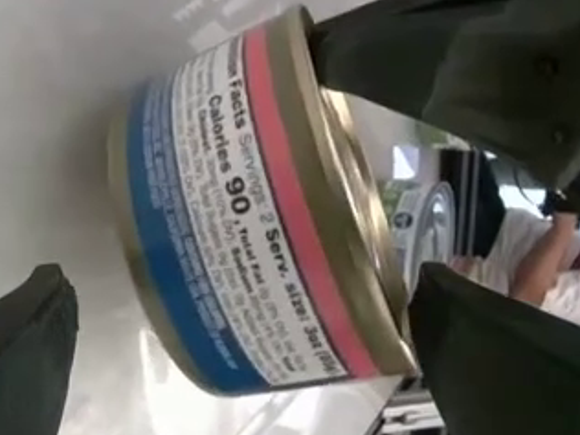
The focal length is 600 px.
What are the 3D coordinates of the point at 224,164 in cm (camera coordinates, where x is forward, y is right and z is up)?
(11.2, -1.3, 1.0)

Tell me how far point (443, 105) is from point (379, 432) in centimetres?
32.6

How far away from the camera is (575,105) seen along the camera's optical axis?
0.156m

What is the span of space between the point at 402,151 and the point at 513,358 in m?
0.318

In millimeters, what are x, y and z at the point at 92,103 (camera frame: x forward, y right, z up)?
(136, -47, 27)

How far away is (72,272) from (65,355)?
0.162 feet

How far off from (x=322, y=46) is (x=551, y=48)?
0.173 feet

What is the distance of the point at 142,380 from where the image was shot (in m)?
0.169

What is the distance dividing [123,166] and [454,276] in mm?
66

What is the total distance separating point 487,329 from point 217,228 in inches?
1.95

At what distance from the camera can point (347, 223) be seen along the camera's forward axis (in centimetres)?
11.0

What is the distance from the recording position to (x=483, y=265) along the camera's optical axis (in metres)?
0.444

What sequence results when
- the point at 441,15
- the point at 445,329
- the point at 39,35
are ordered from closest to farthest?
the point at 445,329 → the point at 39,35 → the point at 441,15

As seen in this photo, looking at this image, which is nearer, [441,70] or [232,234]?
[232,234]

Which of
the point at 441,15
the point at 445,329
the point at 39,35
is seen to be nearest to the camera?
the point at 445,329

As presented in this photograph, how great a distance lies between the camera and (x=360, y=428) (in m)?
0.385

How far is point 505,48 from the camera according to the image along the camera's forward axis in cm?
15.0

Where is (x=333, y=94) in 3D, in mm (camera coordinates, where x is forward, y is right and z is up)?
(155, 10, 31)

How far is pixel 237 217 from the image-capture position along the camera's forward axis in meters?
0.112

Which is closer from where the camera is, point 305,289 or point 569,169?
point 305,289

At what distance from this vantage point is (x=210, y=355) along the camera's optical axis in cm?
12.3

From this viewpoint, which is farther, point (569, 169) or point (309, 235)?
point (569, 169)

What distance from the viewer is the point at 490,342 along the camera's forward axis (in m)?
0.087
